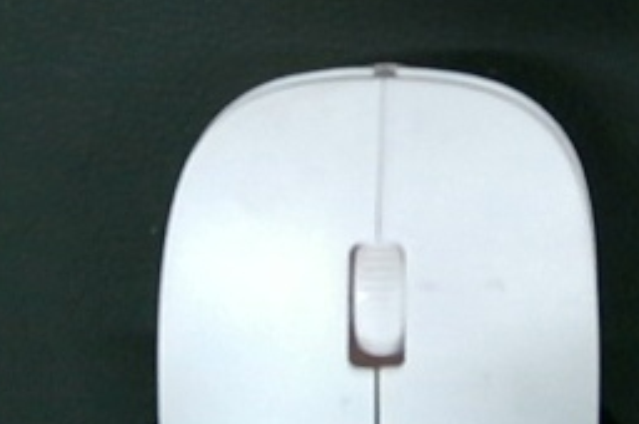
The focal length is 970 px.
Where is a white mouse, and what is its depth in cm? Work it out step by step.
Location: (380, 327)
Endpoints: (158, 377), (597, 377)
Size in the image = 597 - 158 = 439 px
Real size ~ 5.5 cm
Distance = focal length * real size / size in the image = 970 * 5.5 / 439 = 12.2 cm
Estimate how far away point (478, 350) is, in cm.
11.9
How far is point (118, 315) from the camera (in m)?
0.164
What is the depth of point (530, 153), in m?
0.121
